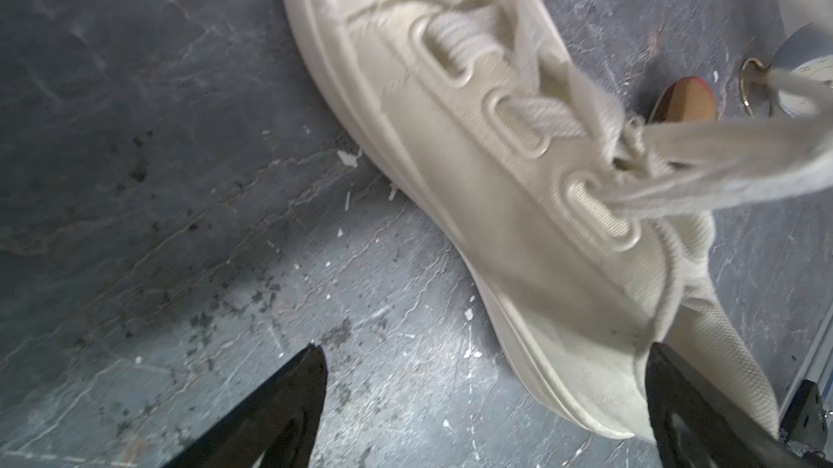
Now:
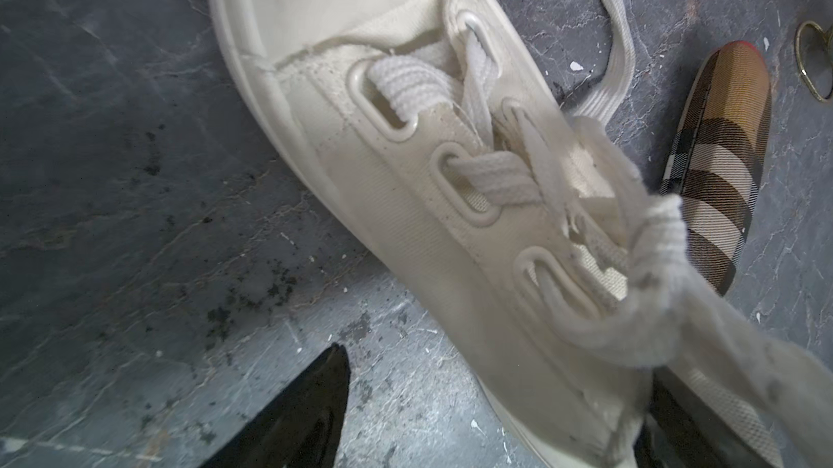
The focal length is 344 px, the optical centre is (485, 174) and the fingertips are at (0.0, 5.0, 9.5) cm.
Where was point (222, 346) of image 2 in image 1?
[203, 352]
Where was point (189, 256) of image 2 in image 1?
[173, 262]
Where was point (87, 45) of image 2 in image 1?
[75, 49]
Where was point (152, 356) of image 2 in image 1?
[131, 363]
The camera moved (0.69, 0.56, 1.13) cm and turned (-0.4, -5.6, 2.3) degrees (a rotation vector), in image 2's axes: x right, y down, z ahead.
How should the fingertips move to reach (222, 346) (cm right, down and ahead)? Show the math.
In image 1: (203, 352)
Lens distortion: small
With the camera's turn undone = (203, 352) rotated by (0.4, 5.6, -2.3) degrees = (263, 347)
Disparity in x = 263 - 222 = 41 px
Pixels from centre = 263 - 485 = -222 px
Depth = (focal length · move right - pixels from centre · move ahead) / disparity = (344 · 0.69 - (-222) · 1.13) / 41 = (237.36 - (-250.86)) / 41 = 488.22 / 41 = 11.9 cm
Right of the camera ≈ -9.1 cm
Down from the camera ≈ 5.6 cm
From the fingertips = (right, down, depth) - fingertips = (-9.1, 5.6, 11.9) - (0.0, 5.0, 9.5) = (-9.1, 0.6, 2.4) cm
Between the fingers? no
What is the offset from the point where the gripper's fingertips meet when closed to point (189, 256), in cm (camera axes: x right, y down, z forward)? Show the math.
In image 1: (173, 262)
Lens distortion: small
With the camera's turn undone = (173, 262) rotated by (0.4, 5.6, -2.3) degrees = (233, 264)
Disparity in x = 233 - 189 = 44 px
Pixels from centre = 233 - 485 = -252 px
Depth = (focal length · move right - pixels from centre · move ahead) / disparity = (344 · 0.69 - (-252) · 1.13) / 44 = (237.36 - (-284.76)) / 44 = 522.12 / 44 = 11.9 cm
Right of the camera = (x - centre x) · depth / focal length = (189 - 485) · 11.9 / 344 = -10.2 cm
Down from the camera = (y - centre y) · depth / focal length = (256 - 174) · 11.9 / 344 = 2.8 cm
From the fingertips = (right, down, depth) - fingertips = (-10.2, 2.8, 11.9) - (0.0, 5.0, 9.5) = (-10.2, -2.2, 2.4) cm
Between the fingers? no
